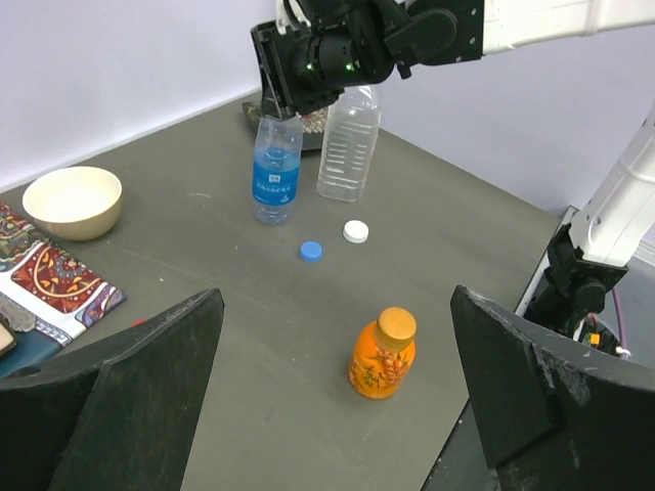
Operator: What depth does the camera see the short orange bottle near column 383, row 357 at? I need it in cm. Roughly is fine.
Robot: 41 cm.
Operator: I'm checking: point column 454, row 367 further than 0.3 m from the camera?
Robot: Yep.
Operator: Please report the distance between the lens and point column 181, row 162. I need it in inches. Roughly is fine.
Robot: 28 in.
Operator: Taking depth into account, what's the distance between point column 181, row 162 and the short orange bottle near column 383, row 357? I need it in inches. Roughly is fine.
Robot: 20 in.
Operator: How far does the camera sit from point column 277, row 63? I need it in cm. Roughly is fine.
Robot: 41 cm.
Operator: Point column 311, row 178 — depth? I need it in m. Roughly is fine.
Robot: 0.73 m.
